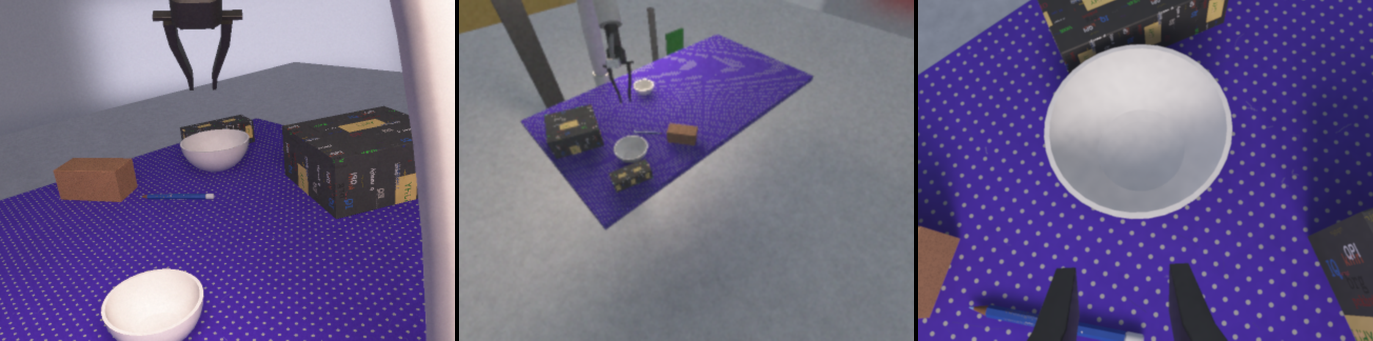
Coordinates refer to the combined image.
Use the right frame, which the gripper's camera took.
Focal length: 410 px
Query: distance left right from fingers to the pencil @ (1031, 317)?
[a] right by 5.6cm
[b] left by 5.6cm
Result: b
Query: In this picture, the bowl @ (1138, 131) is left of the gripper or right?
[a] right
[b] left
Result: a
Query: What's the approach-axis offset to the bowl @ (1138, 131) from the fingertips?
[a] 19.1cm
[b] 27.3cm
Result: a
